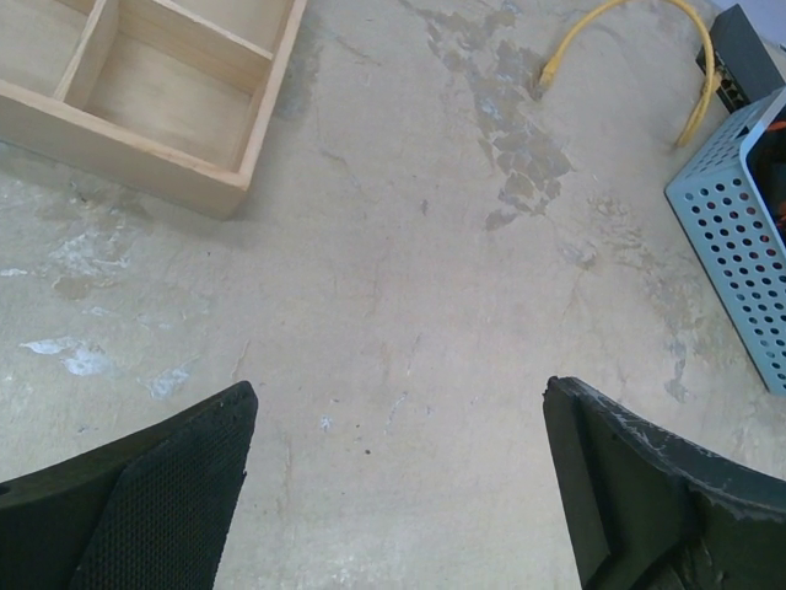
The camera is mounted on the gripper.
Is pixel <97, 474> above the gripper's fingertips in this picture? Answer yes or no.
No.

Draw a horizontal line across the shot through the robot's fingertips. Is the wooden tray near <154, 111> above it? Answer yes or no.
Yes.

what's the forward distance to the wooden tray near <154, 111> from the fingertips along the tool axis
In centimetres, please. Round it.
In the gripper's forward direction, the gap from the tips to the wooden tray near <154, 111> measures 18cm.

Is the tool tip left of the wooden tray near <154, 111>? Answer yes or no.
No

